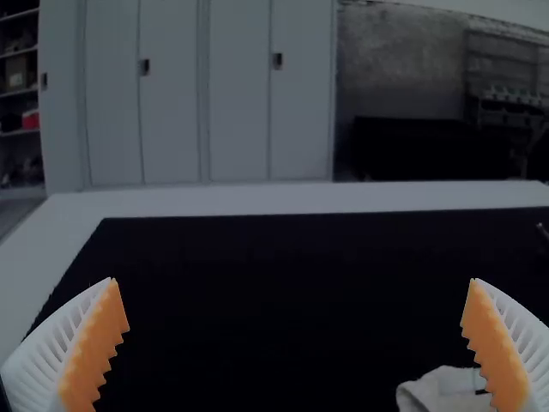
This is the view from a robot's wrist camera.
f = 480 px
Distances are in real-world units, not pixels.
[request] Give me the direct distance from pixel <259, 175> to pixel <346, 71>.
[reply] around 3.9 feet
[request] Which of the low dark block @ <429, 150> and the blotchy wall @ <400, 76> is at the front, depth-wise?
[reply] the low dark block
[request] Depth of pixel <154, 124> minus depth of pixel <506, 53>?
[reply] around -1.8 feet
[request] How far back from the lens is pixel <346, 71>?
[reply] around 12.8 feet
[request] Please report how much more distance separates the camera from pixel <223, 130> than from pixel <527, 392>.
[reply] around 11.2 feet
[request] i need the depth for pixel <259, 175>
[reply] around 11.9 feet
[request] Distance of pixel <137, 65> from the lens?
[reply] around 10.6 feet
